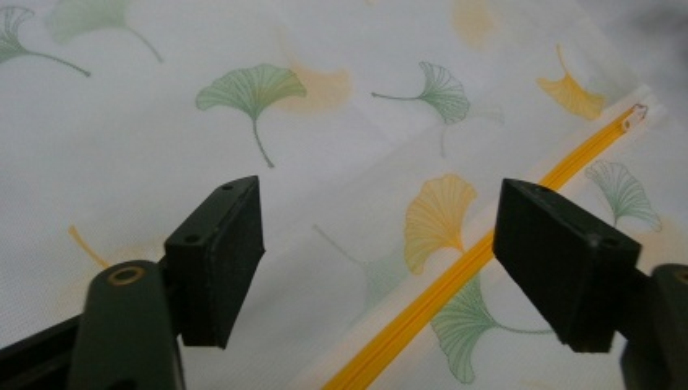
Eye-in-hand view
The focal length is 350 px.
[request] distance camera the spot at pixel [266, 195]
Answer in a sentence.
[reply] The camera sees the spot at pixel [266, 195] at a depth of 171mm.
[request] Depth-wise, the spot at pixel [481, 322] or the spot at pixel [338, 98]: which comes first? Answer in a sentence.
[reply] Between the spot at pixel [481, 322] and the spot at pixel [338, 98], the lens is nearest to the spot at pixel [481, 322].
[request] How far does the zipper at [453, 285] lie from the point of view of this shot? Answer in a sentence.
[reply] The range from the camera to the zipper at [453, 285] is 172mm.
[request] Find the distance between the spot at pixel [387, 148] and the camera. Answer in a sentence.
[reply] The range from the camera to the spot at pixel [387, 148] is 194mm.
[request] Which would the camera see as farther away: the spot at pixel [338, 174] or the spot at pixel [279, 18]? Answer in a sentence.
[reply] In this photo, of the spot at pixel [338, 174] and the spot at pixel [279, 18], the more distant one is the spot at pixel [279, 18].
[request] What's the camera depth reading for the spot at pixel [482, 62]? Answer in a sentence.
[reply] As far as I can tell, the spot at pixel [482, 62] is 238mm from the camera.
